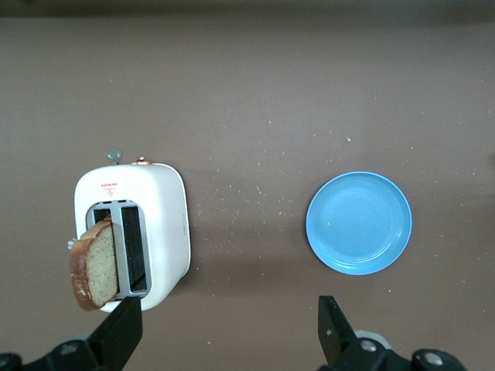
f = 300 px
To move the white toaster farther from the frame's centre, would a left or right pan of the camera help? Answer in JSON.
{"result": "right"}
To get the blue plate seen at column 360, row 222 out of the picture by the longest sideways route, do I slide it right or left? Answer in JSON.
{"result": "left"}
